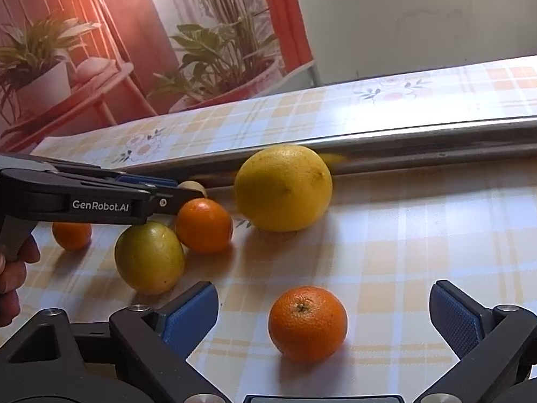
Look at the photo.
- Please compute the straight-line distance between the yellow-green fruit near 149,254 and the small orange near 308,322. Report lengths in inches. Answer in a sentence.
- The real-world distance between the yellow-green fruit near 149,254 and the small orange near 308,322 is approximately 4.4 in.
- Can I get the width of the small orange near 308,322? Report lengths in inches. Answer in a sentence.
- A gripper closing on the small orange near 308,322 needs an opening of about 1.5 in.
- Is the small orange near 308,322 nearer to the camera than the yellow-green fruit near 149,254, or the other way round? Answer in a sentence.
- Looking at the yellow-green fruit near 149,254 and the small orange near 308,322, what sits nearer the lens is the small orange.
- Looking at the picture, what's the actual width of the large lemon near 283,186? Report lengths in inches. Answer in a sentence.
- Edge to edge, the large lemon near 283,186 spans 2.4 in.
